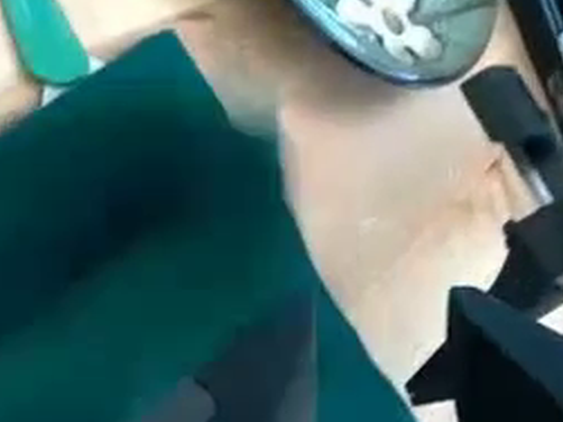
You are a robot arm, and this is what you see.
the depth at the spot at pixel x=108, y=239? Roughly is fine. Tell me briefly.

Maybe 9 inches.

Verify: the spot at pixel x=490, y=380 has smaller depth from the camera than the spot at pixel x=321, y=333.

Yes

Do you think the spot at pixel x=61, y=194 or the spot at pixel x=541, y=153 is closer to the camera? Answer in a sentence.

The spot at pixel x=61, y=194 is closest.

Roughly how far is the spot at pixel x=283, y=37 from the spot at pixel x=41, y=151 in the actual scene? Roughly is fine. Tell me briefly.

Around 5 inches, point to point.

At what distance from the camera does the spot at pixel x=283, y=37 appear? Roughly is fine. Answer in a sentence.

I'd estimate 12 inches.

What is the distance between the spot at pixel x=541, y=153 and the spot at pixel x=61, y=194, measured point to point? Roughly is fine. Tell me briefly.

7 inches or so.

